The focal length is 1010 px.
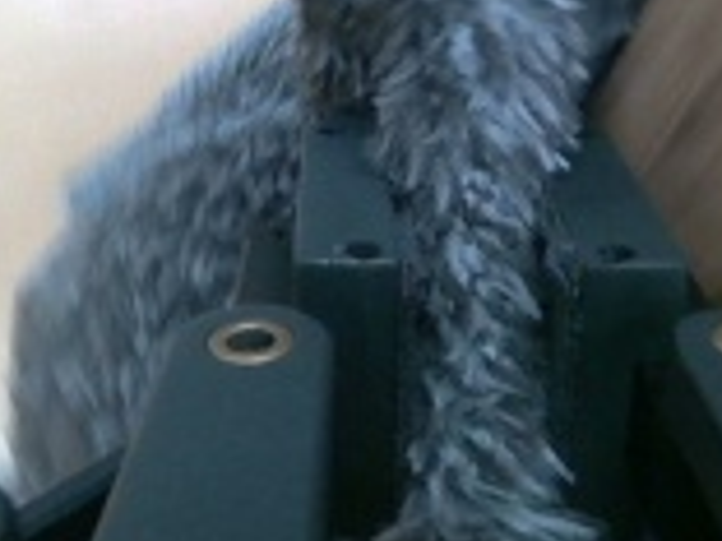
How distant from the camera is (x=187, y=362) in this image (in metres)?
0.076

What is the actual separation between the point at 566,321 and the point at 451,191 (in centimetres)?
1.6

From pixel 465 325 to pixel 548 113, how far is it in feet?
0.077

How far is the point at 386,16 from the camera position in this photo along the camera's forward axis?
0.101 meters

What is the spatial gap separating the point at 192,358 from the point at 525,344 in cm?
3.0

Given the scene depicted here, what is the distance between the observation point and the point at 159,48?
0.764ft

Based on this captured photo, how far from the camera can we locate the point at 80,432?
127 millimetres

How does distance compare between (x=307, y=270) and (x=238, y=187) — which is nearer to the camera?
(x=307, y=270)

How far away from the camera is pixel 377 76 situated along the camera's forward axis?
0.104 metres

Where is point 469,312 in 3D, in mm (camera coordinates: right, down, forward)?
(10, 4, 89)

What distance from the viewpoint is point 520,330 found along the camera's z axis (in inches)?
3.53

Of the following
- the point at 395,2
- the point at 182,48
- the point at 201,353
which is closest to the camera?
the point at 201,353

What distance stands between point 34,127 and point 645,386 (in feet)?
0.570

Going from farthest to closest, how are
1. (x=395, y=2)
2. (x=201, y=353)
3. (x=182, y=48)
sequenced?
1. (x=182, y=48)
2. (x=395, y=2)
3. (x=201, y=353)

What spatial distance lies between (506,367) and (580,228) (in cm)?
1.4

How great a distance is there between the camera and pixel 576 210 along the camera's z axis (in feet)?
0.297

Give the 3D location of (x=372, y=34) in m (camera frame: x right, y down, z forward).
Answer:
(0.001, -0.025, 0.103)

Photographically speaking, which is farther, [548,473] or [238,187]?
[238,187]

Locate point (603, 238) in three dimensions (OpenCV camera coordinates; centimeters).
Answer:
(2.1, -0.3, 8.6)

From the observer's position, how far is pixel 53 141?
220 millimetres

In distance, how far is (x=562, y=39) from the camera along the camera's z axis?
0.099 meters

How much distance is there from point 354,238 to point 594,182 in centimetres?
2.5
